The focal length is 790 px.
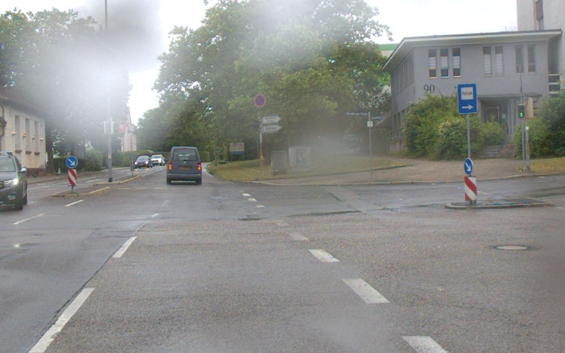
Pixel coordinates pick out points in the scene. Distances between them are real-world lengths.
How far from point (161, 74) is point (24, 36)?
53.6 ft

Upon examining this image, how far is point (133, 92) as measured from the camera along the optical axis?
72495 mm

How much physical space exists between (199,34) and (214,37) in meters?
1.71

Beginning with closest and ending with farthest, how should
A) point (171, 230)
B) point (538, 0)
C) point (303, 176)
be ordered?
point (171, 230), point (303, 176), point (538, 0)

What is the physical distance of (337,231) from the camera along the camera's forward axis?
15661 millimetres

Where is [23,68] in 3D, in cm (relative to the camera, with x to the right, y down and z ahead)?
(-2230, -886, 6643)

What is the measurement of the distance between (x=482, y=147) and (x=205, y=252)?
37.6 meters

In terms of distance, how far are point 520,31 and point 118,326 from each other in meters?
67.2

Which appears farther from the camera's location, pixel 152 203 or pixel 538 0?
pixel 538 0

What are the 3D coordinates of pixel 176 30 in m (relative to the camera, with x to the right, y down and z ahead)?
(-8.37, -10.93, 61.25)

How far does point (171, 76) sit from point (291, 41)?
16.2m

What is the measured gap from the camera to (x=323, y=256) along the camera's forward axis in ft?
39.7

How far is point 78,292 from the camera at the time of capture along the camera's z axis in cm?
920

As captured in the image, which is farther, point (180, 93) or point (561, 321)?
point (180, 93)

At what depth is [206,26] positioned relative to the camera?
62075mm

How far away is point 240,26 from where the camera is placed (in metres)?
58.5

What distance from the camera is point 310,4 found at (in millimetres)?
74449

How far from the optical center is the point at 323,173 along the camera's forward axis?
4337 centimetres

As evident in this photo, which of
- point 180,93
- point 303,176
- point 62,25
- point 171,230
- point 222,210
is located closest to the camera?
point 171,230

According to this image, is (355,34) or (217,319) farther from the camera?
(355,34)

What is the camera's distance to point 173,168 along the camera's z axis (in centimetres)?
3844

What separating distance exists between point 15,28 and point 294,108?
31305 millimetres

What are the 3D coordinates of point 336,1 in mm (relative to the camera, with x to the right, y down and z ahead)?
(5242, -16065, 75867)
